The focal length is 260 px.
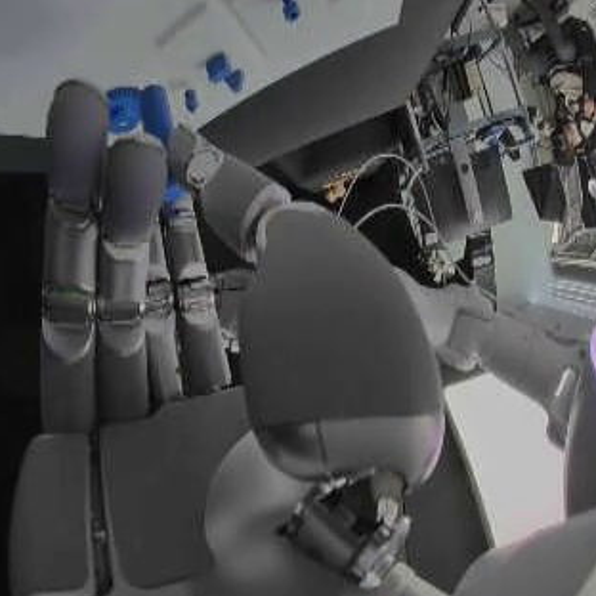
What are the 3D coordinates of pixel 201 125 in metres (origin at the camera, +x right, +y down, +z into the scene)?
(-0.135, -0.203, 0.320)

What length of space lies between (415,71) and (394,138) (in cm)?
98.7

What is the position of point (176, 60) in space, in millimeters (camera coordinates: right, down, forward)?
(-102, -172, 171)

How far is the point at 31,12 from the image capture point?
0.168 feet

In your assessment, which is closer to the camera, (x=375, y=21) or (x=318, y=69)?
(x=375, y=21)

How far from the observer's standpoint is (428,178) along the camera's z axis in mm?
1211

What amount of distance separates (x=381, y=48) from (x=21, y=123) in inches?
17.65

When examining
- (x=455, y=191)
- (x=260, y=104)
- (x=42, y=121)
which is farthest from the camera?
(x=455, y=191)

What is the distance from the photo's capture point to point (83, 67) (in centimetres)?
11.7

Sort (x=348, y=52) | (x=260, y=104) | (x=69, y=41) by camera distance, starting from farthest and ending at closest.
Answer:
(x=260, y=104) > (x=348, y=52) > (x=69, y=41)

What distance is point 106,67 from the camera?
0.13 meters

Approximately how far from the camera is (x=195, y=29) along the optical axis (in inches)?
5.78

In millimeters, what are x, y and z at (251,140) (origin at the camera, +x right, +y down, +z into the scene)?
(-89, -261, 484)

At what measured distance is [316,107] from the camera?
1.433ft

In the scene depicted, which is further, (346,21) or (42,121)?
(346,21)

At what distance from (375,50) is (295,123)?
0.22 metres

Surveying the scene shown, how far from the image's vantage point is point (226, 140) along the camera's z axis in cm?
42.9

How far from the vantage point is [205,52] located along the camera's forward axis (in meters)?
0.18

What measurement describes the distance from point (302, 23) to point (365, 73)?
8.42 inches

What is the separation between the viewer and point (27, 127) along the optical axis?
0.415 ft

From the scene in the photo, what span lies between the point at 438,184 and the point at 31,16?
1.47 metres

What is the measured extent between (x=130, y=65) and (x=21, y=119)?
0.12 m
